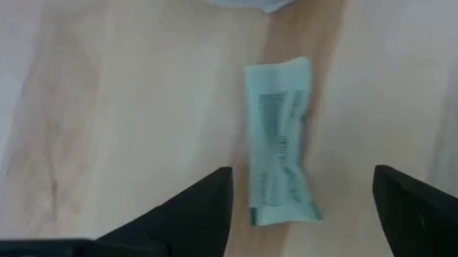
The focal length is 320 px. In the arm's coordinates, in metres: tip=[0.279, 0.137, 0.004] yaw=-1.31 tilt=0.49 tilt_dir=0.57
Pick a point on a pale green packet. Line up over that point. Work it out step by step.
Pale green packet: at (282, 204)
Where the gripper would land: (308, 180)
Offset right in the image ~ -0.010 m
Offset up in the image ~ -0.009 m
Image right, in the arm's axes = (cos(yaw), sin(yaw)) = (cos(-1.31), sin(-1.31)) = (0.258, -0.966)
Image up, in the arm's axes = (-sin(yaw), cos(yaw)) = (0.966, 0.258)
Move = offset right * image right + offset up * image up = -0.010 * (0.258, -0.966) + (-0.009) * (0.966, 0.258) = (-0.011, 0.007) m
Target = tip + move = (0.279, 0.137) + (-0.011, 0.007) = (0.268, 0.144) m
Length of the move = sqrt((-0.011)**2 + 0.007**2) = 0.013 m
Lined up before moving (within 0.02 m)? 0.013 < 0.02, so yes
